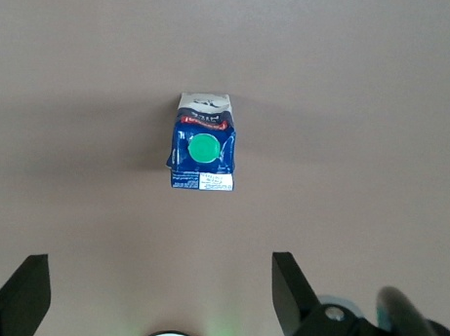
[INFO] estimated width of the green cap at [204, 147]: 0.034 m
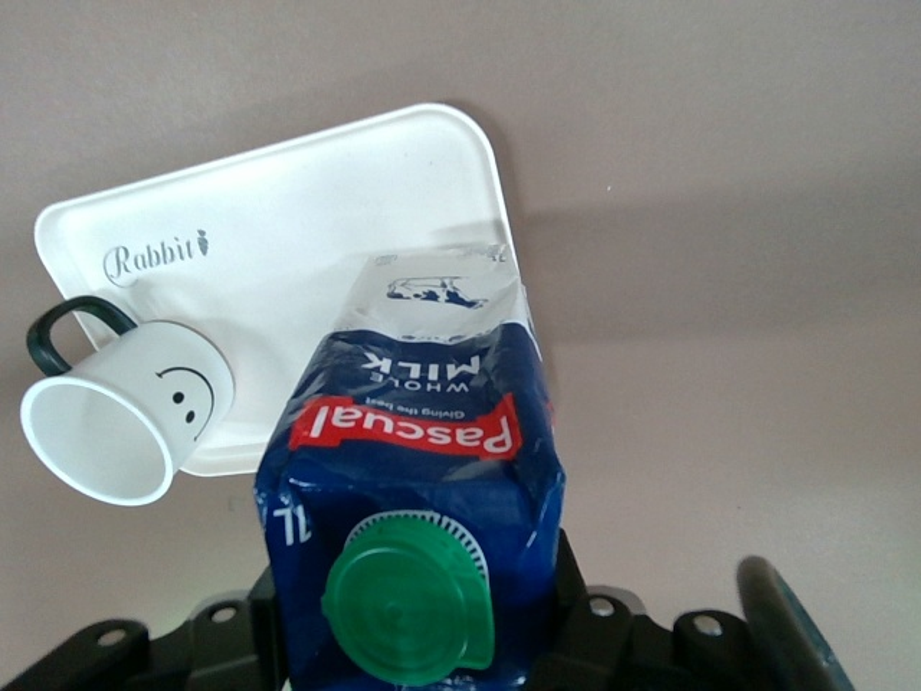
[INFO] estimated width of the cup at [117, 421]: 0.115 m
